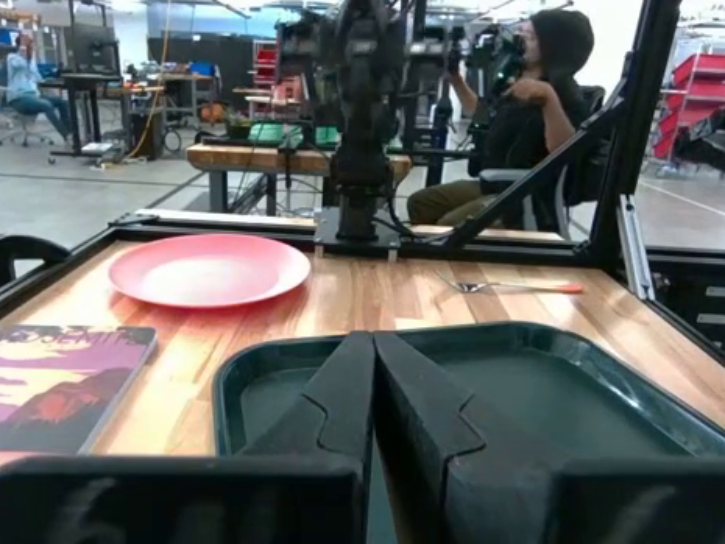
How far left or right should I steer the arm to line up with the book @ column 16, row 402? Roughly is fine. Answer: 0.25m to the left.
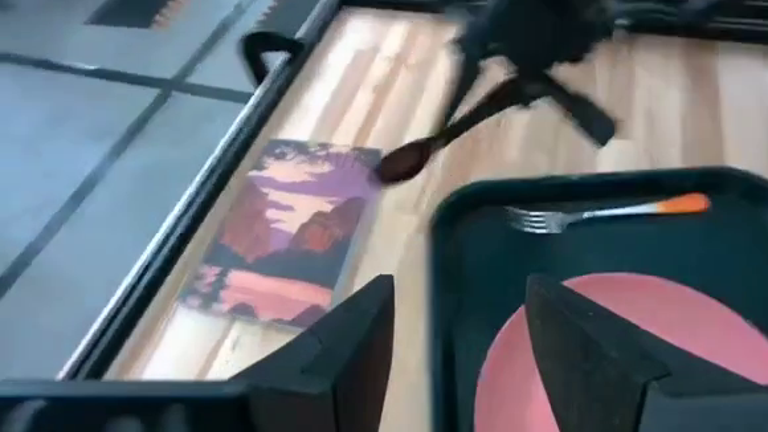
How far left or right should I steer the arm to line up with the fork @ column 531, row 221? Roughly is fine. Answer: 0.10m to the right.
